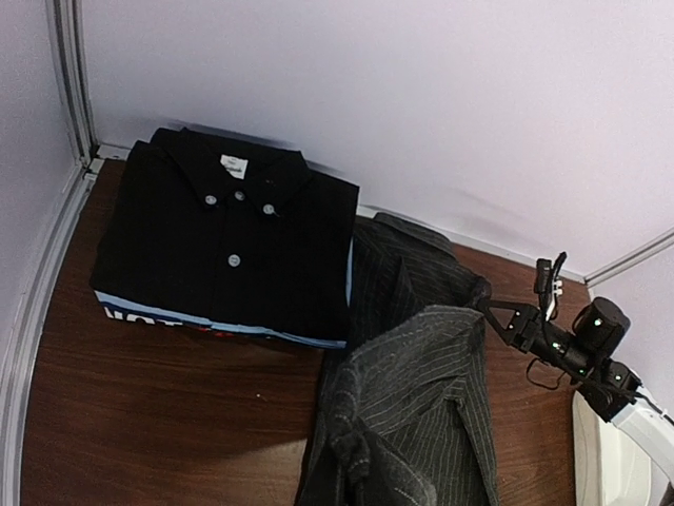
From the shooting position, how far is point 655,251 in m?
0.665

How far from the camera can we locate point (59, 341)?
1.020 feet

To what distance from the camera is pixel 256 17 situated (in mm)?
305

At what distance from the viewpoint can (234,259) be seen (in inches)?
13.14

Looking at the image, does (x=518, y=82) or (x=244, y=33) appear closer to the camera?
(x=244, y=33)

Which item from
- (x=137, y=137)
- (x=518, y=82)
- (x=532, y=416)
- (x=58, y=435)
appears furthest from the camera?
(x=532, y=416)

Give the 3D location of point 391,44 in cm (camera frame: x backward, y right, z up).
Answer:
(-33.8, 5.0, 24.1)

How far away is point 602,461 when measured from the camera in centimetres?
46.3

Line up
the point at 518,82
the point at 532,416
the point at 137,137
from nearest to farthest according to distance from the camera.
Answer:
the point at 518,82 → the point at 137,137 → the point at 532,416

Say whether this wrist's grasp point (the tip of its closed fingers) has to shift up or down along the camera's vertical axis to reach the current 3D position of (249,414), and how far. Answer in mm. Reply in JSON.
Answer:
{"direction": "down", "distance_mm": 121}

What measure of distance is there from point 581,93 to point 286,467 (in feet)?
1.972

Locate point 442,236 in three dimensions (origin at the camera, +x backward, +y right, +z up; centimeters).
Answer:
(-60.1, 16.9, 4.7)

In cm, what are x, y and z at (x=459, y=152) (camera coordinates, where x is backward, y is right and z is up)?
(-48.3, 16.6, 16.2)

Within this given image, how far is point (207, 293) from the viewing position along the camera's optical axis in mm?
314

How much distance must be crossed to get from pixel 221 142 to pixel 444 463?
51.4cm

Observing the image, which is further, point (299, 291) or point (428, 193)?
point (428, 193)

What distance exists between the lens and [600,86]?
0.346m

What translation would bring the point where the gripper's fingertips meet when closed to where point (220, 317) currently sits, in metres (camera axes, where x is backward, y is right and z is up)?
(-0.226, -0.120, 0.002)

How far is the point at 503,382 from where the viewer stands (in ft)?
1.796

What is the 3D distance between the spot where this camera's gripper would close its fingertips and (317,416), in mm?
341

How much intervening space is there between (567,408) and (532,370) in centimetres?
13.8

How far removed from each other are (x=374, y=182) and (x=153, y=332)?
385mm

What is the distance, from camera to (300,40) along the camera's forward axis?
33.4cm

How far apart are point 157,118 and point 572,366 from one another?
2.266ft

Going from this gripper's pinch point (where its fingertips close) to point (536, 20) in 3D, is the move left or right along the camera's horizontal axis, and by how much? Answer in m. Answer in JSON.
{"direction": "right", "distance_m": 0.209}

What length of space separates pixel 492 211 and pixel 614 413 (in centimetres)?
40.4

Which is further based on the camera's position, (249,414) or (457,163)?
(457,163)
